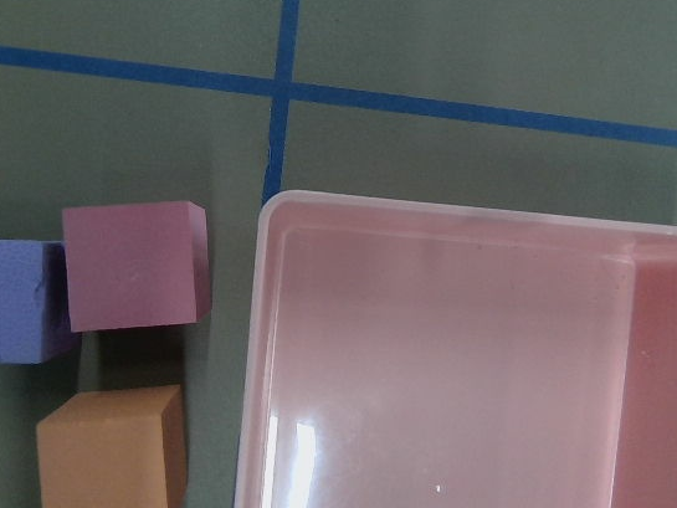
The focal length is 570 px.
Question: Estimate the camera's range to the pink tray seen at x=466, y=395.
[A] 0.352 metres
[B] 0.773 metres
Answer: A

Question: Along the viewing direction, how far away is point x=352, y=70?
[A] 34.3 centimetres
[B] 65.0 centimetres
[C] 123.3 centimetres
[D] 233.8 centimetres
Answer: A

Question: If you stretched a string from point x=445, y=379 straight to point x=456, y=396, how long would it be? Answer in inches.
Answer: 0.5 inches

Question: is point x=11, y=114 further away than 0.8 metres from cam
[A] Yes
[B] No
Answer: B

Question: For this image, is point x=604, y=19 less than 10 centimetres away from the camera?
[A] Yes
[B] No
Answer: B

